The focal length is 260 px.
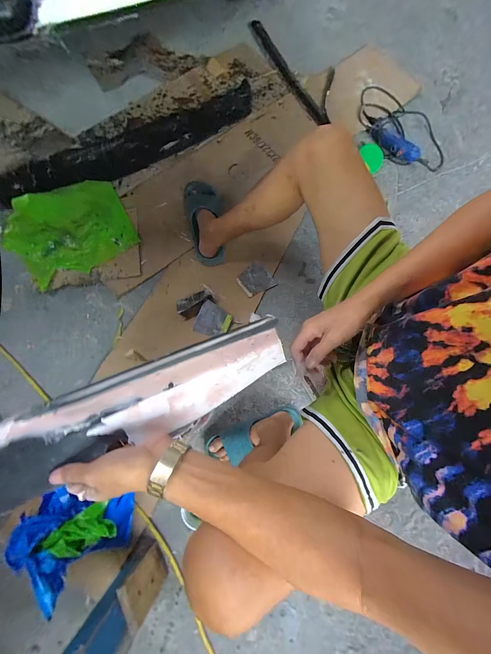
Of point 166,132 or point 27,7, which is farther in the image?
point 166,132

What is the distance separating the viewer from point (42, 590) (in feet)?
1.857

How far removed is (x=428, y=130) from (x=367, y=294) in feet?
3.429

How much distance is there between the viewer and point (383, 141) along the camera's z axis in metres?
0.913

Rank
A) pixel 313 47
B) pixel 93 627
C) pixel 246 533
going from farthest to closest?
pixel 313 47 → pixel 93 627 → pixel 246 533

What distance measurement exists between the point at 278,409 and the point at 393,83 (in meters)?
1.318

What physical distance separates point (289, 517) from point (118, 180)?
1080 millimetres

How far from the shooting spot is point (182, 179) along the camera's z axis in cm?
96.0

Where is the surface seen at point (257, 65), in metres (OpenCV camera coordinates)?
(0.051, -1.028, 1.025)

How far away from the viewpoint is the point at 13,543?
620 millimetres

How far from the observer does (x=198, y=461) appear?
0.285m

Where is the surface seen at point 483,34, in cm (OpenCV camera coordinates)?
(103.1, -125.8, 108.3)

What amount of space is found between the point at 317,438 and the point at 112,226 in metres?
0.878

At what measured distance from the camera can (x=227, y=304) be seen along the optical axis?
0.793 m

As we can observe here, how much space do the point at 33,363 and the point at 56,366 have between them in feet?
0.263

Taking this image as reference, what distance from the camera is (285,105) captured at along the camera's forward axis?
980 mm

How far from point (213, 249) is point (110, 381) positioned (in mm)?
585

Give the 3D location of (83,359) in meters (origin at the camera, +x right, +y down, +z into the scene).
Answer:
(-0.469, 0.097, 0.770)

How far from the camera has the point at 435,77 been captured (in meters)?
1.024

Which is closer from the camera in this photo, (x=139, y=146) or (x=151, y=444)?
(x=151, y=444)

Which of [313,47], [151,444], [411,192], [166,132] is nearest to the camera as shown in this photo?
[151,444]

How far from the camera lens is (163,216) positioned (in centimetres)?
90.0

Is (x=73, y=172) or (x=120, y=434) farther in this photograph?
(x=73, y=172)
